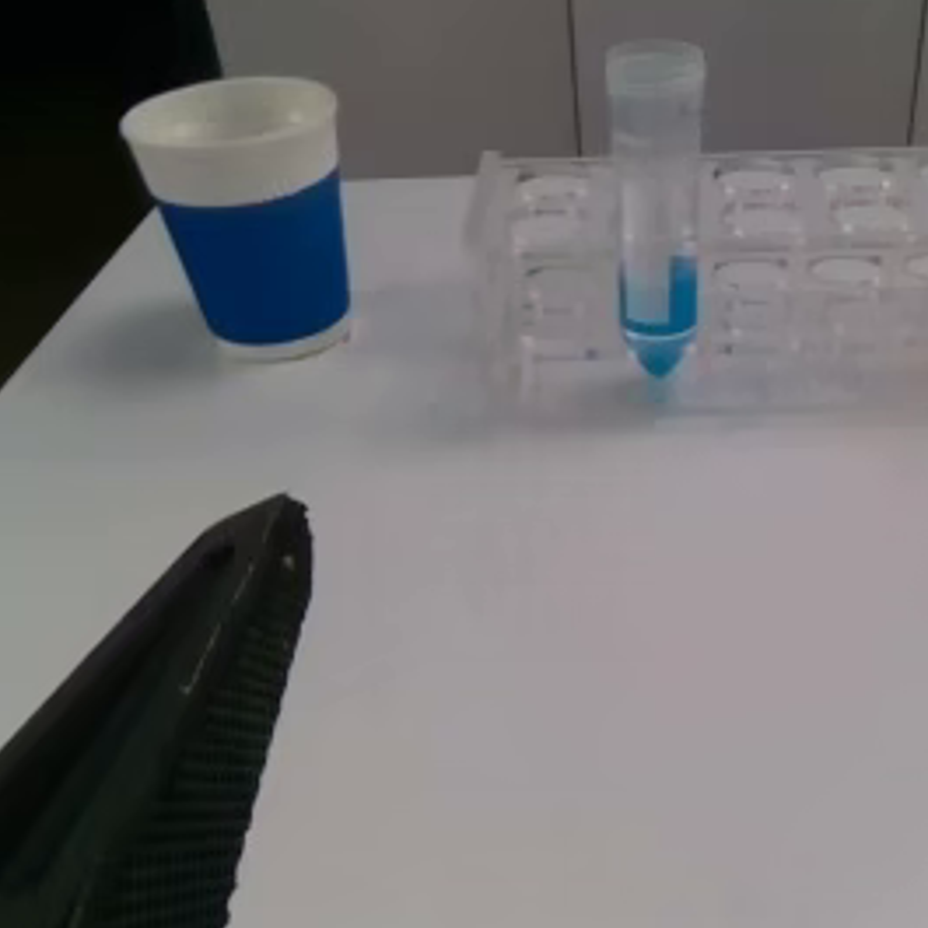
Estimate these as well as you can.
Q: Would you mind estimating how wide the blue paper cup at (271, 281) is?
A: around 64 millimeters
